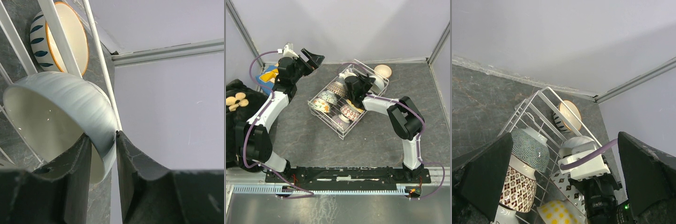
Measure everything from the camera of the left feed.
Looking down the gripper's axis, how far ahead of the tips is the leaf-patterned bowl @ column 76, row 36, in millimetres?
About 227 millimetres, forward only.
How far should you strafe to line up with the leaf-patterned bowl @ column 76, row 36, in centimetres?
Estimate: 5.0 centimetres left.
